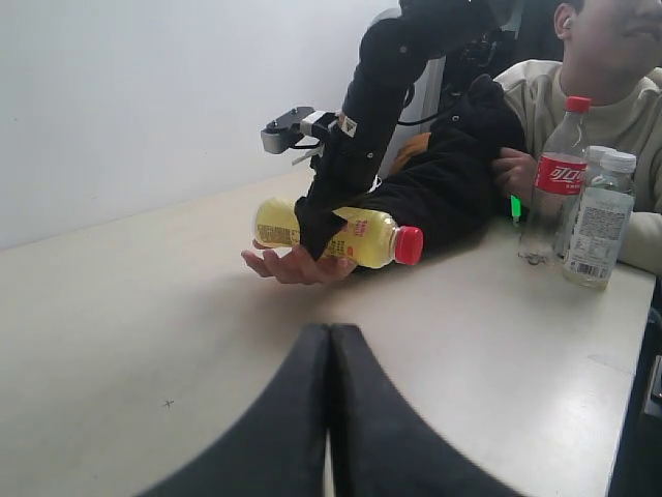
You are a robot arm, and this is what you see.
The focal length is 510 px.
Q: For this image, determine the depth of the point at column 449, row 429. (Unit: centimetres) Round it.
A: 42
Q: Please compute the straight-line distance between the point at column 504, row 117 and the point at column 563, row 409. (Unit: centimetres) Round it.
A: 55
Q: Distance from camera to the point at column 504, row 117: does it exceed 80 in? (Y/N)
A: N.
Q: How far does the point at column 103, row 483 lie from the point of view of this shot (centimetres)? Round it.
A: 35
